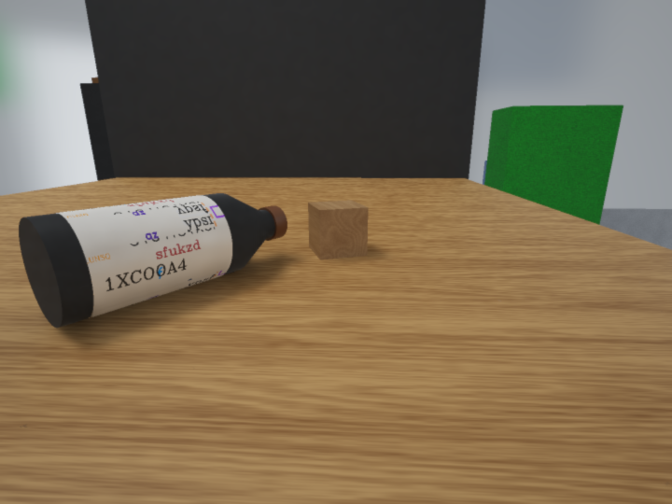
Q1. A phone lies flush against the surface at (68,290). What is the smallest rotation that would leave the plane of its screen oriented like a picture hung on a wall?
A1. 6 deg

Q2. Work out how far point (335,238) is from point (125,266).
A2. 0.172 metres

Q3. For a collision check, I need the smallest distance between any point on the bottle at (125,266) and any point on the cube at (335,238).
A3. 0.026 metres

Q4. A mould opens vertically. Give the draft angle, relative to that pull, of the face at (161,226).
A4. 39 deg

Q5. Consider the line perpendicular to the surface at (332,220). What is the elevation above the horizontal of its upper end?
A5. 0 deg

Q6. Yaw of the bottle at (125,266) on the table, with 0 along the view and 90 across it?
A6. 39 deg

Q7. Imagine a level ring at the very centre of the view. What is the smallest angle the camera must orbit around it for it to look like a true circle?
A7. 73 deg

